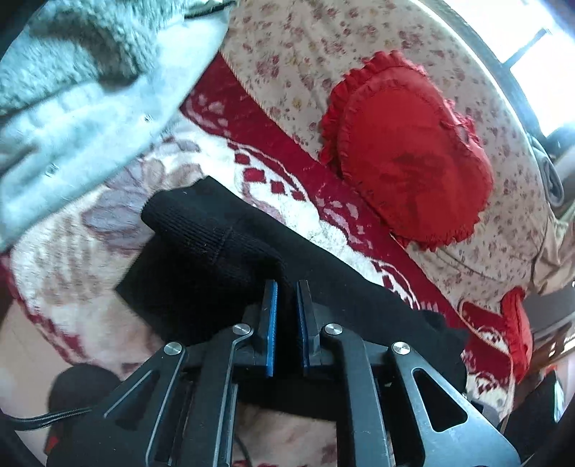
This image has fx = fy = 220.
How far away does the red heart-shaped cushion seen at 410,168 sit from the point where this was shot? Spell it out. Thirty-four centimetres.
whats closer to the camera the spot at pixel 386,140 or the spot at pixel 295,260 The spot at pixel 295,260.
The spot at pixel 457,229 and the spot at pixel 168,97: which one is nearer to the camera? The spot at pixel 168,97.
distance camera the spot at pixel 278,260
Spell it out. Thirteen centimetres.
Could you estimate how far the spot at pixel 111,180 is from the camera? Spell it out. Seventeen centimetres.
